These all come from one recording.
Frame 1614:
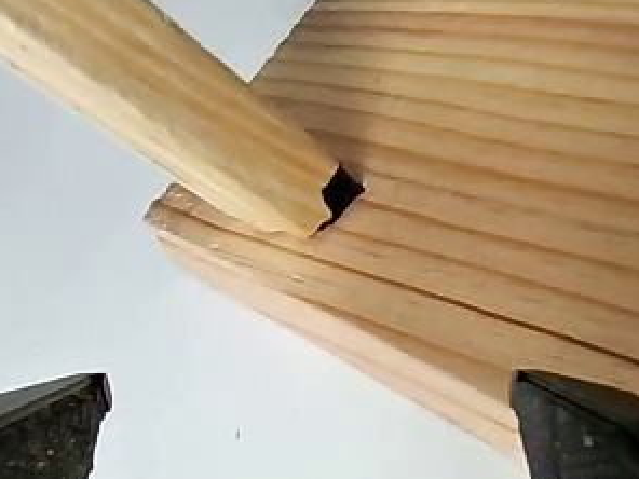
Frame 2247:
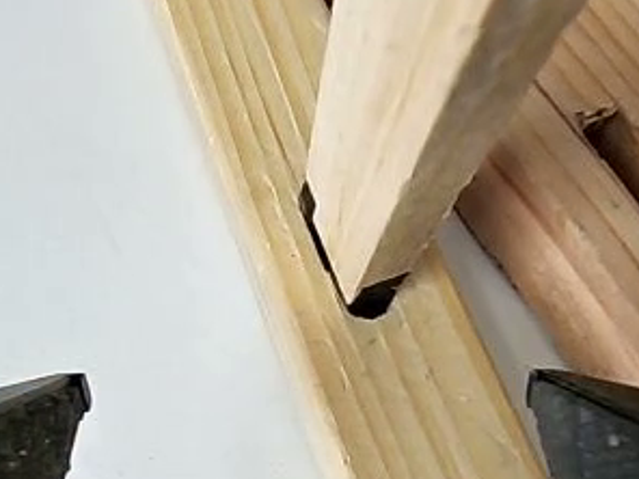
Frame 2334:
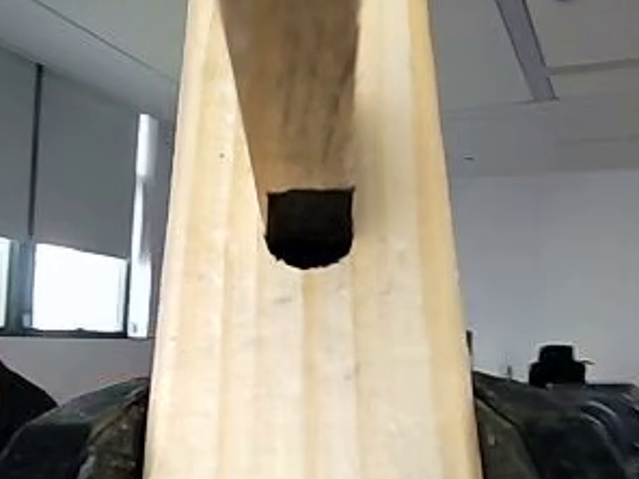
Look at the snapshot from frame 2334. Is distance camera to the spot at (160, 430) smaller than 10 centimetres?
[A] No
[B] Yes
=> [B] Yes
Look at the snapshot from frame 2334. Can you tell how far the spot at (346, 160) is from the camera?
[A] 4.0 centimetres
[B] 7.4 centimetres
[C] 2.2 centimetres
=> [B] 7.4 centimetres
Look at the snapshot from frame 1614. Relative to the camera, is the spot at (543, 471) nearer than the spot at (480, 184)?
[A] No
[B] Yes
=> [B] Yes
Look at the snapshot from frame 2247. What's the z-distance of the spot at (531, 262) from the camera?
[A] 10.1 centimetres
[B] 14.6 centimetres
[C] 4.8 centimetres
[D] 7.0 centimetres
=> [B] 14.6 centimetres
